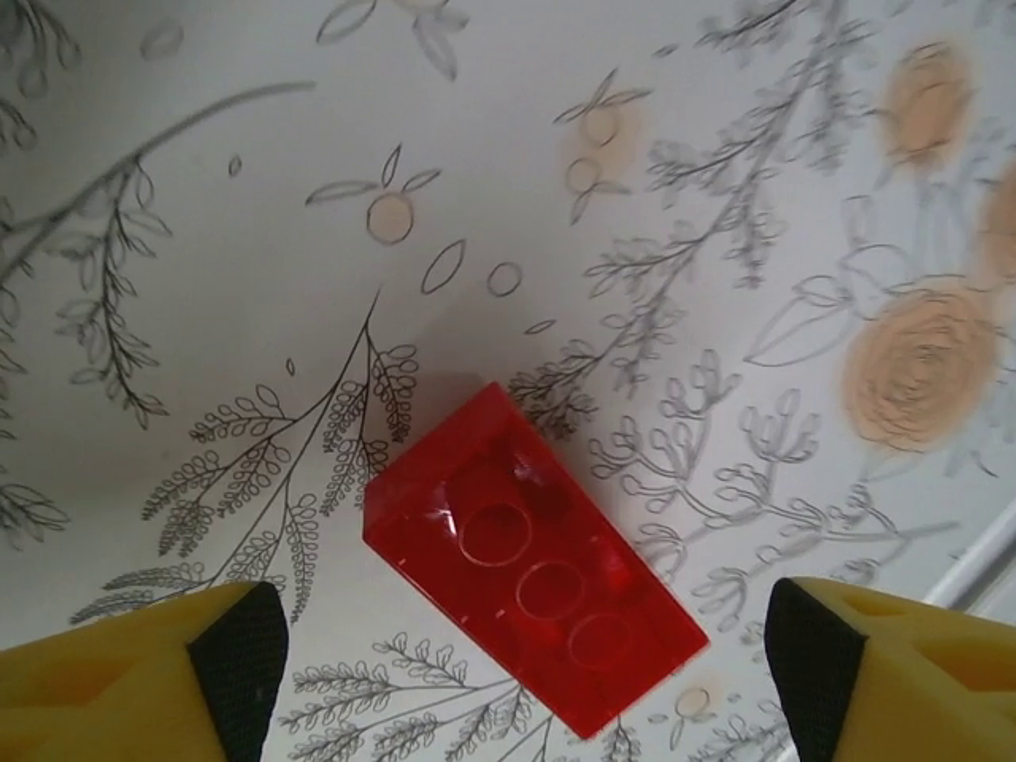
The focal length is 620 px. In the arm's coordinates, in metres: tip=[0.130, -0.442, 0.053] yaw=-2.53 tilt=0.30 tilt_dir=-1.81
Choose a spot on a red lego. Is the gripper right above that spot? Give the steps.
Red lego: at (532, 584)
Going straight down, the gripper lands at: (508, 565)
Offset right in the picture ≈ 0.004 m
Offset up in the picture ≈ -0.005 m
Picture right, in the arm's axes = (cos(yaw), sin(yaw)) = (cos(-2.53), sin(-2.53)) = (-0.819, -0.574)
Picture up, in the arm's axes = (-sin(yaw), cos(yaw)) = (0.574, -0.819)
Move = offset right × picture right + offset up × picture up = 0.004 × (-0.819, -0.574) + (-0.005) × (0.574, -0.819) = (-0.006, 0.002) m
Target = tip + move = (0.130, -0.442) + (-0.006, 0.002) = (0.124, -0.440) m
Length of the move = √((-0.006)² + 0.002²) = 0.006 m
Lined up (within 0.02 m)? 0.006 < 0.02, so yes
